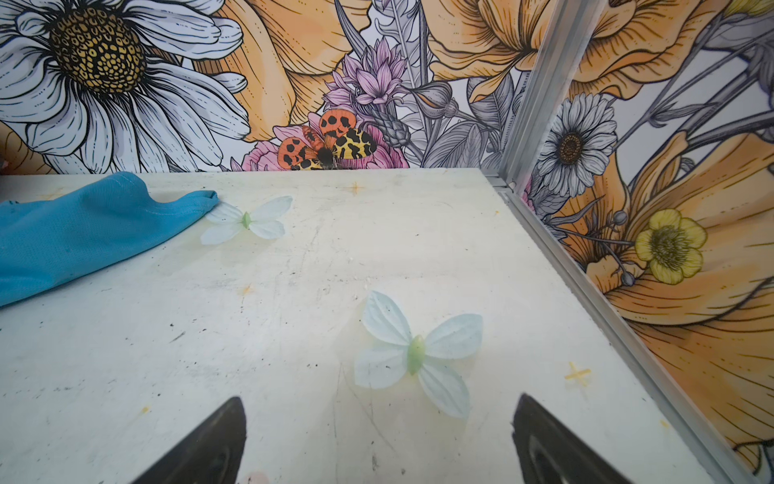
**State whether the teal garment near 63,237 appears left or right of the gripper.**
left

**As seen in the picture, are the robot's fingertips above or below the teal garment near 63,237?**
below

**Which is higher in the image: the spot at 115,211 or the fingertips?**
the spot at 115,211

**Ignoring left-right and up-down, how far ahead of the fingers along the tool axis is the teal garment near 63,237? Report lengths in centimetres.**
14.8 centimetres

